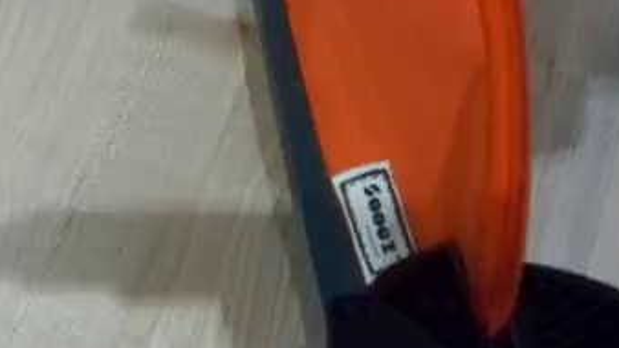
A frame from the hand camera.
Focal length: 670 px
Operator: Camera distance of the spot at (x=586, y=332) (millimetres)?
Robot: 154 millimeters.
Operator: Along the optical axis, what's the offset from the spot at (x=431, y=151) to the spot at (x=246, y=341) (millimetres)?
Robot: 53 millimeters.
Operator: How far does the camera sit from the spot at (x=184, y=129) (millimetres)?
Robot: 255 millimeters.
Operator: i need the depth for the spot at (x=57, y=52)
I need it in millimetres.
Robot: 252 millimeters.
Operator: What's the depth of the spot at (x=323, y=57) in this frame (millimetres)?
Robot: 207 millimeters.
